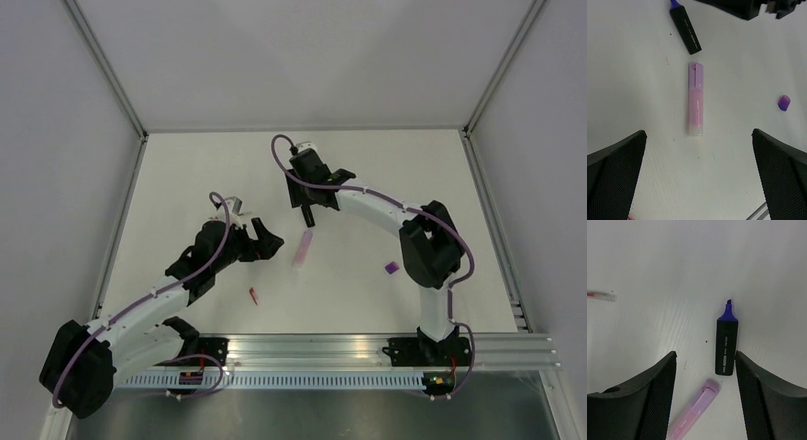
Depth estimate for the point at column 674, row 403, please. In centimeters, please.
=> About 26.2 cm from the camera.
Which object, the point at column 648, row 432 or the point at column 678, row 358, has more distance to the camera?
=> The point at column 678, row 358 is more distant.
How much farther than the point at column 666, row 365 is the point at column 613, row 269 from the camera? In centimeters, please.
=> Looks like 14.0 cm.
